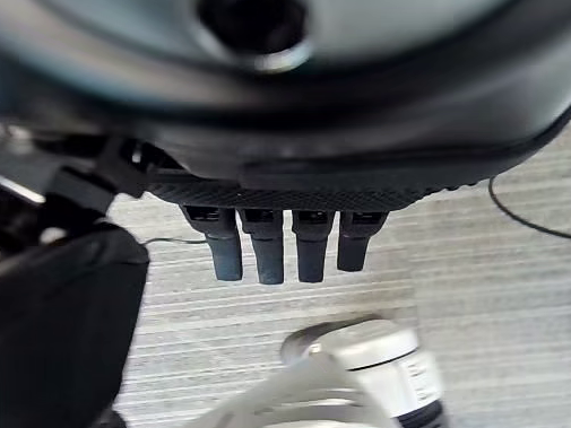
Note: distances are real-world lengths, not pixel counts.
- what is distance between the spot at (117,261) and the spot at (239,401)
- 2.8 inches
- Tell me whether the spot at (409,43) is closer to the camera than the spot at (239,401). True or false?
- true
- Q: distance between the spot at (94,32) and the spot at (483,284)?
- 24.1 inches
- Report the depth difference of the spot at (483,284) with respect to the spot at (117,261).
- 18.5 inches
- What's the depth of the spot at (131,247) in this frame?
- 2.6 inches
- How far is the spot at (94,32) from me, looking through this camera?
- 1.9 inches
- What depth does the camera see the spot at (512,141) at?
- 2.5 inches
